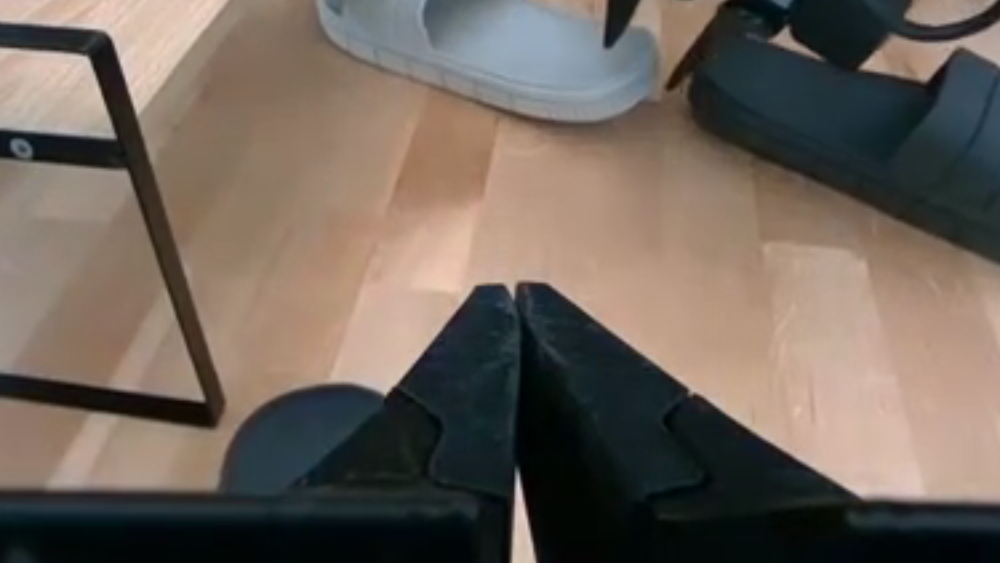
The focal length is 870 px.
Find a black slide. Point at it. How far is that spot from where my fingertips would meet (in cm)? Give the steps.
Where the fingertips would meet: at (514, 328), depth ≈ 11.0 cm
Black slide: at (964, 153), depth ≈ 39.9 cm
Forward = object depth - fingertip depth = 39.9 - 11.0 = 28.9 cm
Right of the fingertips ≈ 23.6 cm
Down from the fingertips ≈ -3.0 cm
Total distance = √(forward² + right² + down²) = √(28.9² + 23.6² + (-3.0)²) = 37.4 cm
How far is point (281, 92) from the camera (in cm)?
54.1
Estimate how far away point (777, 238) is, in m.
0.43
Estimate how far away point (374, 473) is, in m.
0.06
